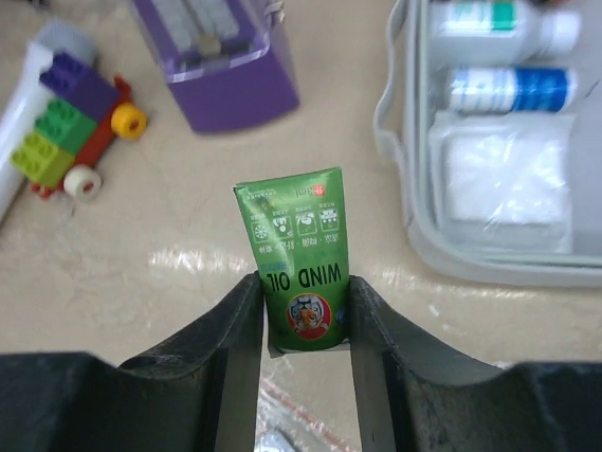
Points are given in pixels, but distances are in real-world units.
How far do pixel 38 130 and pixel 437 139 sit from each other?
301mm

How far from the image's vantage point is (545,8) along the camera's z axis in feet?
1.044

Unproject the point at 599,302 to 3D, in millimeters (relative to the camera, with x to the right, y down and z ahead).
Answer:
(204, 52, 276)

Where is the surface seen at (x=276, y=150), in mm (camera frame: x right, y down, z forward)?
(-20, -60, 339)

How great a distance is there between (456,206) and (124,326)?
268 mm

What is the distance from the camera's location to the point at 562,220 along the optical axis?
269mm

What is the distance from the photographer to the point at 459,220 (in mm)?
279

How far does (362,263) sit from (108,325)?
208mm

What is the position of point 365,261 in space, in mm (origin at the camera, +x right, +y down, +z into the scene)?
(48, 27, 309)

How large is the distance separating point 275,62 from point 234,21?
0.127 feet

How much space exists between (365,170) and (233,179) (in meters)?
0.106

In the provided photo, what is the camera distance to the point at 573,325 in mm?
276

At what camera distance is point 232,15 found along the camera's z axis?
0.262 m

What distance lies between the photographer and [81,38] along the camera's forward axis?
352 millimetres

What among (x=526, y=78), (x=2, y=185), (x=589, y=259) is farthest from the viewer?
(x=2, y=185)

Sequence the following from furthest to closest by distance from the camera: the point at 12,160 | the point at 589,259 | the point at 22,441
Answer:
the point at 12,160, the point at 589,259, the point at 22,441

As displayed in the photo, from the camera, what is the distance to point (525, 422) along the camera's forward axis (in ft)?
0.103

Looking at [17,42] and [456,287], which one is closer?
[456,287]

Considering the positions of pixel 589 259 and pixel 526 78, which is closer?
pixel 589 259

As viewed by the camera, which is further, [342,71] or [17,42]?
[17,42]

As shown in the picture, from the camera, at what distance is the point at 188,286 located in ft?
1.078

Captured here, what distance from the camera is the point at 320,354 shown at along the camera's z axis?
301 mm

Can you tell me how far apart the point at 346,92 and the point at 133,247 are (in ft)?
0.703
